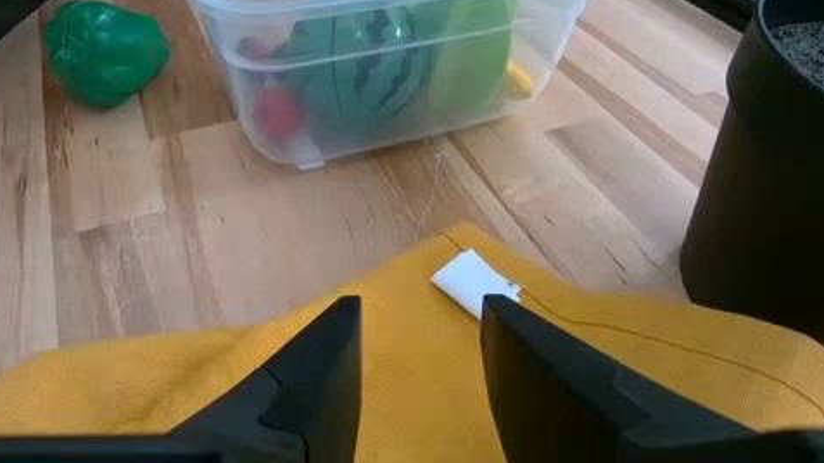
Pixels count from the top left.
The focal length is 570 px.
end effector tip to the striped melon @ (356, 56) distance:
13 centimetres
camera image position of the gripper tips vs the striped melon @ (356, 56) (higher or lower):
lower
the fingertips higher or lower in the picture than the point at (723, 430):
higher
